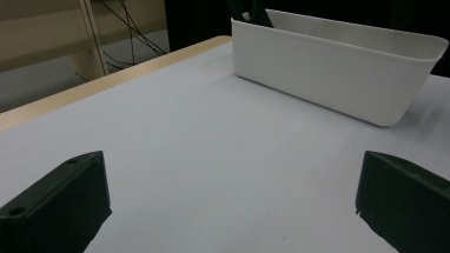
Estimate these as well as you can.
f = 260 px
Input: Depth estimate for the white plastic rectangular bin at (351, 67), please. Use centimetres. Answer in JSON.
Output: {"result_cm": 31.5}
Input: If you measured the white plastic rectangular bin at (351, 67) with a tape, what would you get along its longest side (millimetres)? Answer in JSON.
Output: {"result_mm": 257}
